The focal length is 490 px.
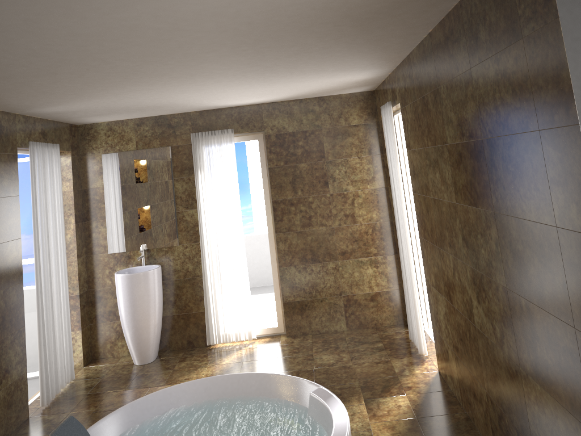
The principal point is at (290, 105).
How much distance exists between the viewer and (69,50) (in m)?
2.60

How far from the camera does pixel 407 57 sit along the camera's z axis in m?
3.78

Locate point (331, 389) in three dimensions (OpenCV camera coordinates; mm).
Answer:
(297, 2079, 3591)

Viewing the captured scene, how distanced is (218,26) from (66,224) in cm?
373

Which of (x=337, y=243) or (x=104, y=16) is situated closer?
(x=104, y=16)

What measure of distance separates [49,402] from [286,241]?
8.29 feet

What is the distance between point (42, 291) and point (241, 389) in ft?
6.38

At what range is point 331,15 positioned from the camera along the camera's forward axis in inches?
98.8

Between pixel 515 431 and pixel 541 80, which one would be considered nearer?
pixel 541 80

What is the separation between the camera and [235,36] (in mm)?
2687

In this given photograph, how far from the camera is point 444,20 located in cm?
279

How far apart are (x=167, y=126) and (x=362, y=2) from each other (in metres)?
3.62

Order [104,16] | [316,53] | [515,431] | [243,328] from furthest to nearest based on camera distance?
[243,328]
[316,53]
[515,431]
[104,16]

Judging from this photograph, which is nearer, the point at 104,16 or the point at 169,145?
the point at 104,16

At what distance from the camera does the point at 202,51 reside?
2.93 m

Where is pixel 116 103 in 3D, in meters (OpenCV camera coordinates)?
(-1.55, -0.02, 4.37)

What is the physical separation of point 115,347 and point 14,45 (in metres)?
4.02

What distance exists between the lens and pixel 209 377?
3840mm

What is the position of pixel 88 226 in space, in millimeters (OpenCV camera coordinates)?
(-2206, 1320, 5348)

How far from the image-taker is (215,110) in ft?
18.0

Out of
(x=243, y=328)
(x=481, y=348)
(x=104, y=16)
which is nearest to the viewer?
(x=104, y=16)

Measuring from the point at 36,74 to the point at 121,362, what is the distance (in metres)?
3.44

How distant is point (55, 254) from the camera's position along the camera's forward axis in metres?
4.60
